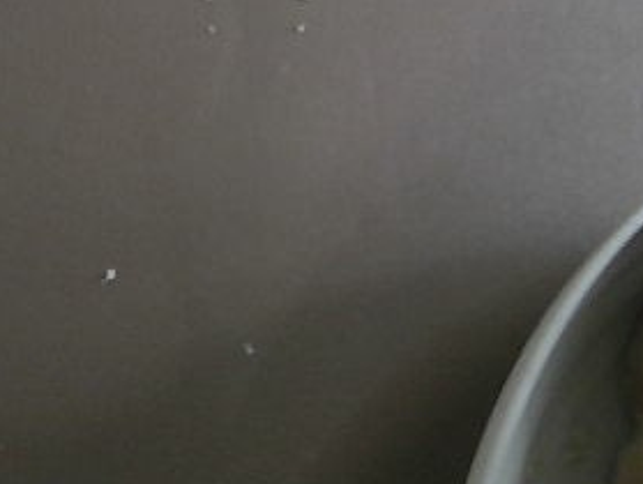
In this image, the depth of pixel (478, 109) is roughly 21 cm.
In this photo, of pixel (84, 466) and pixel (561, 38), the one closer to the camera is pixel (84, 466).
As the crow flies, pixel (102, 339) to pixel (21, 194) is 3 cm.
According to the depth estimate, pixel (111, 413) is 18 cm from the camera.
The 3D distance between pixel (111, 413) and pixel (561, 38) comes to 11 cm.
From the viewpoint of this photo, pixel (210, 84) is 19 cm away.
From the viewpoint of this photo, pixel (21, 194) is 18 cm away.
